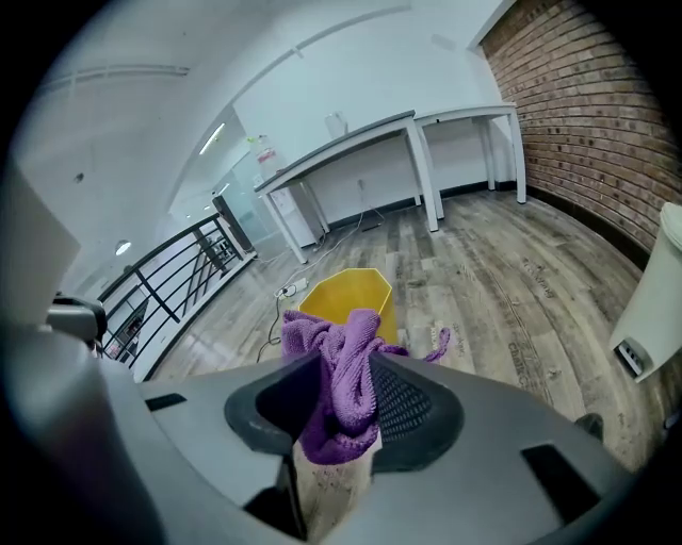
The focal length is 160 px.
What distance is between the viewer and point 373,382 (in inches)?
3.95

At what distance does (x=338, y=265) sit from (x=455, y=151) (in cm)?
156.3

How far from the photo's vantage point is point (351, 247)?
132.3 cm

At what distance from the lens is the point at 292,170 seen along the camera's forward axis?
969 mm

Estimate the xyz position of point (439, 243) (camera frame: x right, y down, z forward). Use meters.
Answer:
(0.564, -0.181, 0.872)

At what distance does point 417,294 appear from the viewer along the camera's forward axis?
25.38 inches

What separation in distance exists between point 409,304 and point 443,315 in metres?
0.14

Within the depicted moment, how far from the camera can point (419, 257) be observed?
848 millimetres

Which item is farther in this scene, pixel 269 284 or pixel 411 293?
pixel 269 284

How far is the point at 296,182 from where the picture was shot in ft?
5.14

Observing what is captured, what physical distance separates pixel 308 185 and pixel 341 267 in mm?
1208

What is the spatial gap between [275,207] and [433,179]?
1239mm

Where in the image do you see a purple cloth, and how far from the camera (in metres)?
(342, 373), 0.103 metres

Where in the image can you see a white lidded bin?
(655,286)

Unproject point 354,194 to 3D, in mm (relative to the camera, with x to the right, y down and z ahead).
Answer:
(100, -883, 1678)

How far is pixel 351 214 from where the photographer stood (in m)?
1.84

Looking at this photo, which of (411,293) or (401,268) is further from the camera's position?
(401,268)

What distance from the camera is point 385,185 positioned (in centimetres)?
154.5

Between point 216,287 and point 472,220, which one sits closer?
point 472,220

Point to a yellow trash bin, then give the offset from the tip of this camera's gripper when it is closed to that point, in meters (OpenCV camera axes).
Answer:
[351, 294], offset (0.024, 0.010, 0.369)
